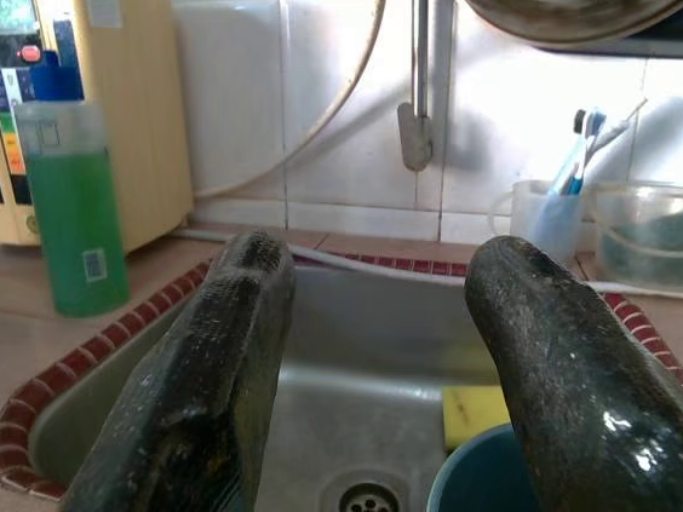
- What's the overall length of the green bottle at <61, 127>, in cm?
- It's 20.5 centimetres long.
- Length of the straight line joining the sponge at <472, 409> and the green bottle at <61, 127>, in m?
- Around 0.444 metres.
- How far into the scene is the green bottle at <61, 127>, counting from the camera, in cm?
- It's about 36.5 centimetres away.
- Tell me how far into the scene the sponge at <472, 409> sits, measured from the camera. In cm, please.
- 48.1 centimetres, roughly.
